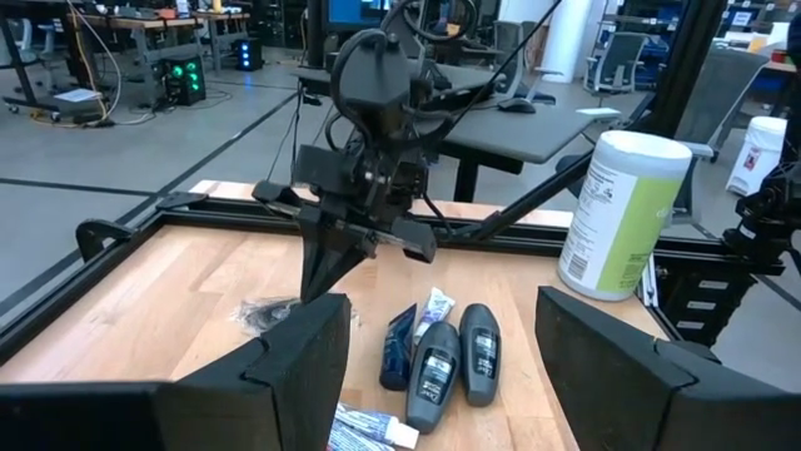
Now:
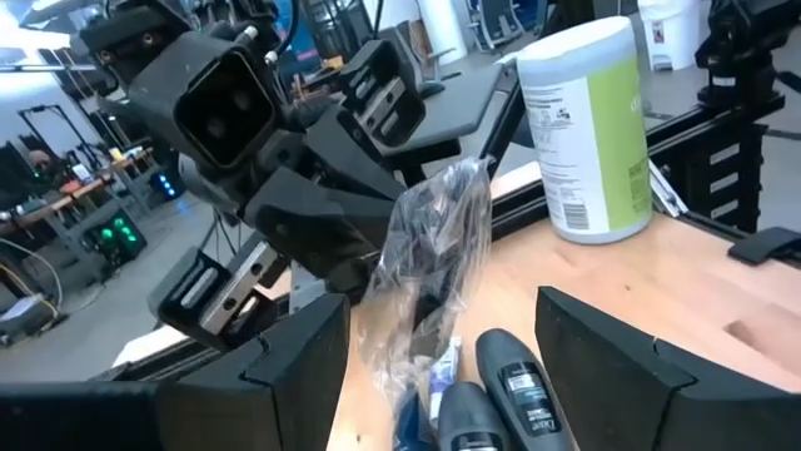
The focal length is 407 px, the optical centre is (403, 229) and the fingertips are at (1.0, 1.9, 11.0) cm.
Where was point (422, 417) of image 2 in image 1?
[410, 331]
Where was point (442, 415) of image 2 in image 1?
[424, 336]
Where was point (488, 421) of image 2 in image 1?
[453, 351]
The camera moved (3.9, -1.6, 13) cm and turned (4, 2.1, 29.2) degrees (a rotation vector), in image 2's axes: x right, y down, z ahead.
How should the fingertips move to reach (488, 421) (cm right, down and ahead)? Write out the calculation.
Same point in image 1: (453, 351)
Lens distortion: small
Corrected for the turn = (453, 351) rotated by (-4, -2.1, -29.2) degrees = (500, 343)
Parallax in y = 343 − 421 = -78 px
Pixels from centre = 343 − 229 = 114 px
Depth = (focal length × move down − pixels from centre × move ahead) ÷ parallax = (407 × (-1.6) − 114 × 13) ÷ (-78) = (-651.2 − 1482) ÷ (-78) = -2133.2 ÷ (-78) = 27.3 cm
Right of the camera = (x − centre x) × depth ÷ focal length = (488 − 403) × 27.3 ÷ 407 = 5.7 cm
Down from the camera = (y − centre y) × depth ÷ focal length = (421 − 229) × 27.3 ÷ 407 = 12.9 cm
From the fingertips = (right, down, depth) − fingertips = (5.7, 12.9, 27.3) − (1.0, 1.9, 11.0) = (4.7, 11.0, 16.3) cm
Between the fingers? no
